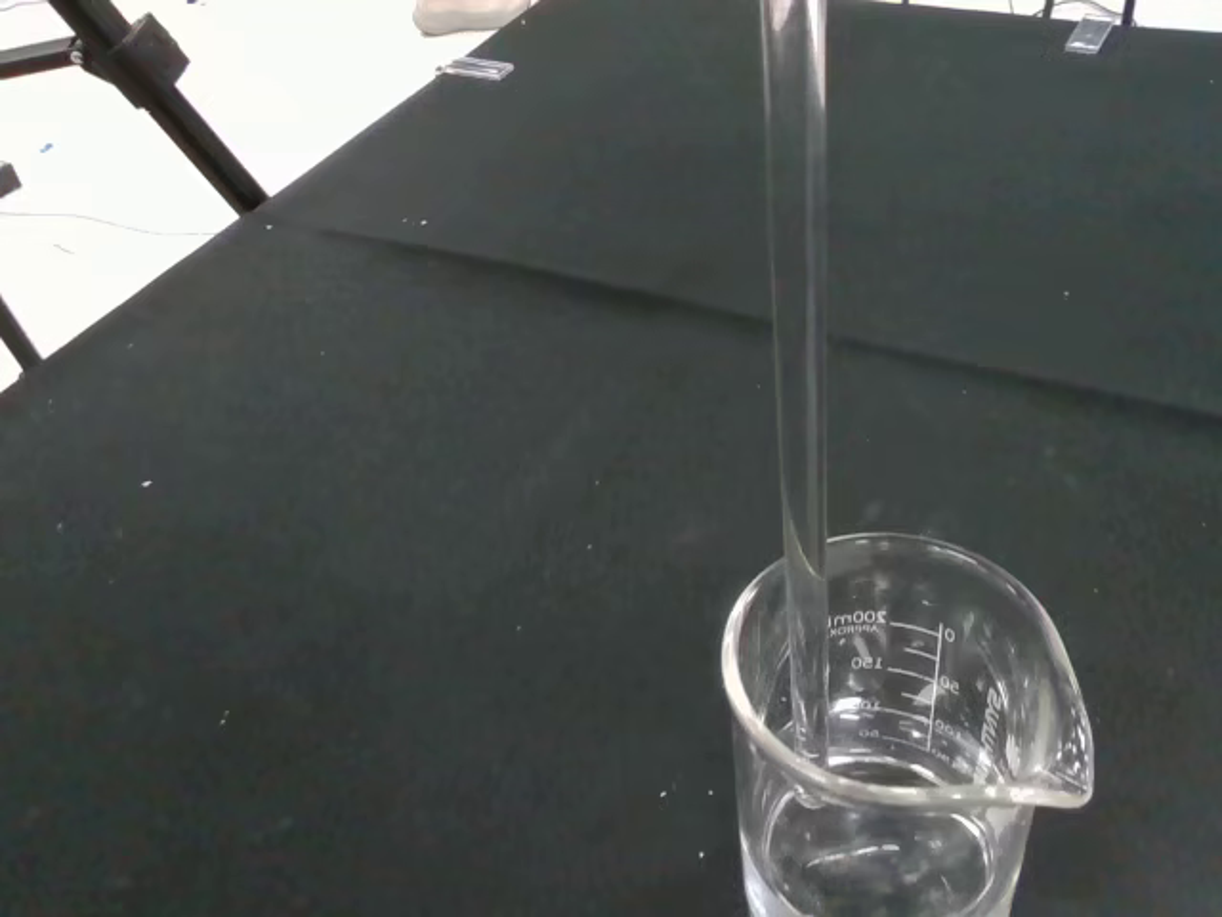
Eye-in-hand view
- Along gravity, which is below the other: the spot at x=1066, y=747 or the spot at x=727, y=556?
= spot at x=727, y=556
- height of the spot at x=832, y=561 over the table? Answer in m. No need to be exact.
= 0.10
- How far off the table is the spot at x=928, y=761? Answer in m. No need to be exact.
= 0.03
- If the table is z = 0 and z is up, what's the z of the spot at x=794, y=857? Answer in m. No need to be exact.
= 0.04
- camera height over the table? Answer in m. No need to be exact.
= 0.29
